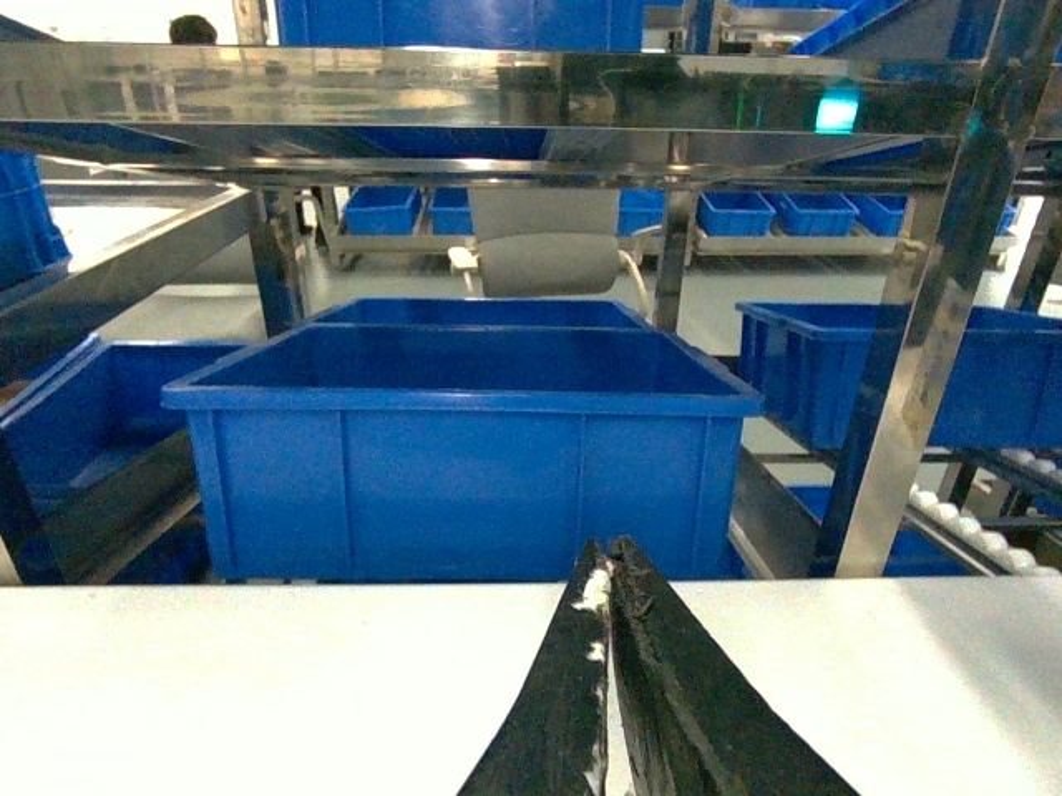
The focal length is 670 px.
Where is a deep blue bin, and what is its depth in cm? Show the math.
Pixel: (392, 455)
Edges: (195, 450), (734, 460)
Size in pixels = sqrt((734 - 195)**2 + (460 - 450)**2) = 539 px
Actual size ~ 42.5 cm
Depth = focal length * actual size / size in pixels = 670 * 42.5 / 539 = 52.8 cm
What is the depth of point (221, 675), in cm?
41.2
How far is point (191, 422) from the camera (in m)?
0.512
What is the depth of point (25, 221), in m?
0.650
